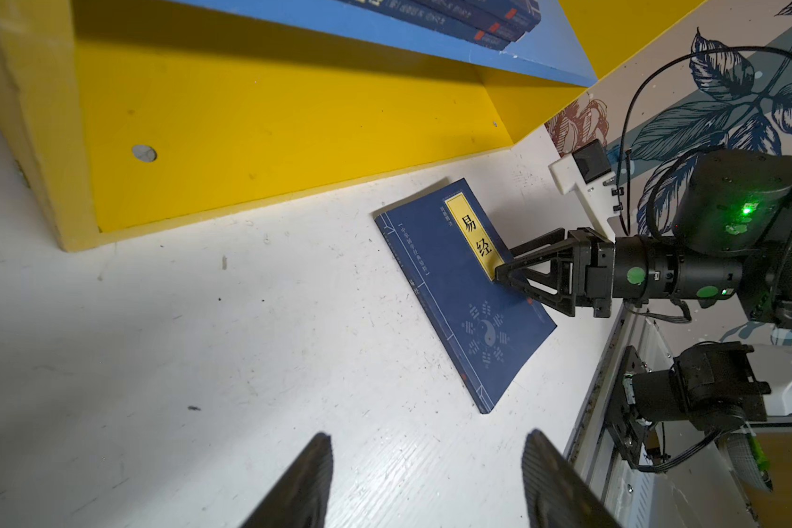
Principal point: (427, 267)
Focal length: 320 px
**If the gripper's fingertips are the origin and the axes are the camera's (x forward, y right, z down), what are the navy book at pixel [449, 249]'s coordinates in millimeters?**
(215, 22, -63)

